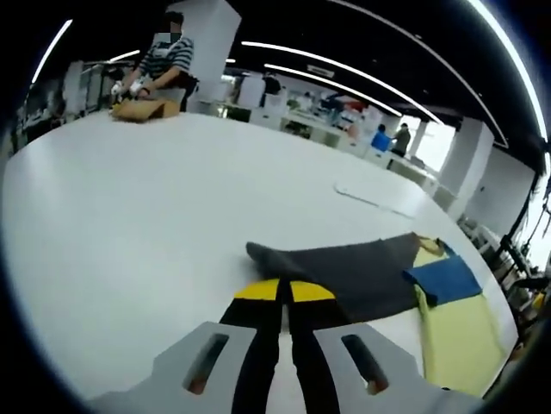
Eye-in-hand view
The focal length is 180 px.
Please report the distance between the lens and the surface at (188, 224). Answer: 22 cm
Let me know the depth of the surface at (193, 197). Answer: 27 cm
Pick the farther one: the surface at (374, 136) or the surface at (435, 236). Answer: The surface at (374, 136)
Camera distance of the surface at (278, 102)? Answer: 207 cm
